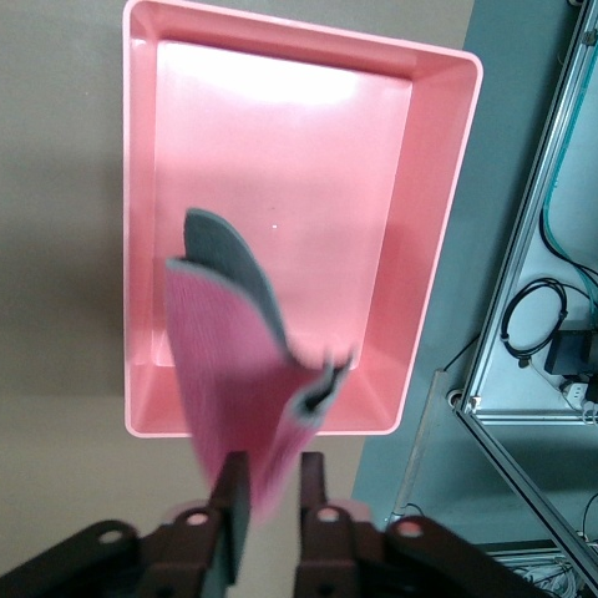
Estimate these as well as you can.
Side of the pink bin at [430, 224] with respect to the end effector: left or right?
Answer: Right.
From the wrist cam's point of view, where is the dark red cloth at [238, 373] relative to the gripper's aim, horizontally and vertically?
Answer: Left by 2 cm, then up by 2 cm.
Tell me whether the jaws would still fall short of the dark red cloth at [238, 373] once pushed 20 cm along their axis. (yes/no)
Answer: No.
